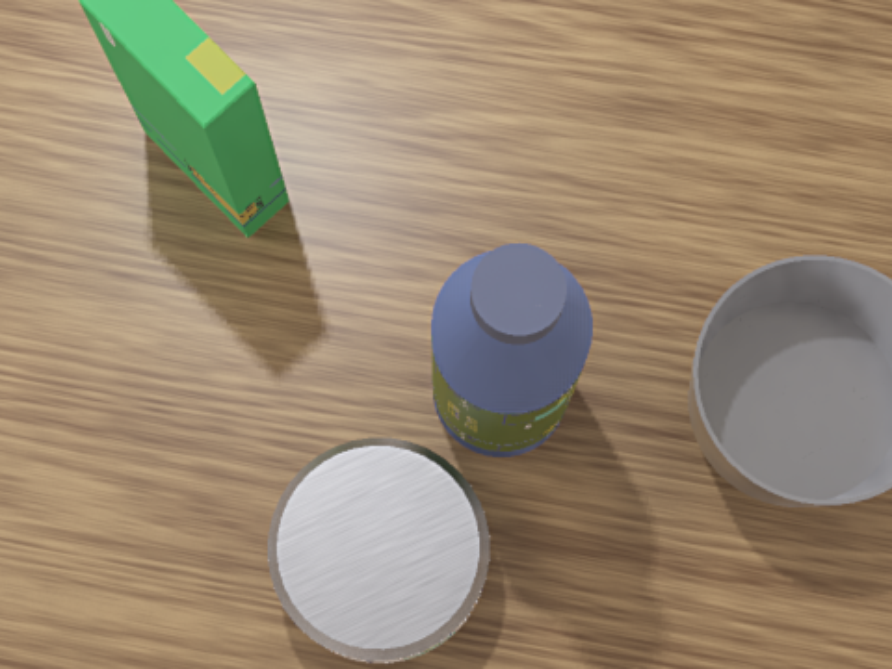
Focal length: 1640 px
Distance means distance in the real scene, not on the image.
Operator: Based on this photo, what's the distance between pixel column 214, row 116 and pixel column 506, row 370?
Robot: approximately 13.2 centimetres
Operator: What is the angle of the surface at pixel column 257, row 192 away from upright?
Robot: approximately 0 degrees
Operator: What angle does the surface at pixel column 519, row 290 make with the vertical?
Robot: approximately 90 degrees
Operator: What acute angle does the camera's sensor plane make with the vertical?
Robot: approximately 77 degrees
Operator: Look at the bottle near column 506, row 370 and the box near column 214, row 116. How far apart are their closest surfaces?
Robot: approximately 9.2 centimetres
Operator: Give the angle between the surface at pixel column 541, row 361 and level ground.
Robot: approximately 65 degrees
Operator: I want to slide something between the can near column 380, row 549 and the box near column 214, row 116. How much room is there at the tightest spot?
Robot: approximately 10.1 centimetres
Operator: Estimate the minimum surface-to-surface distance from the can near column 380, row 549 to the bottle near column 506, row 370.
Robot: approximately 1.2 centimetres
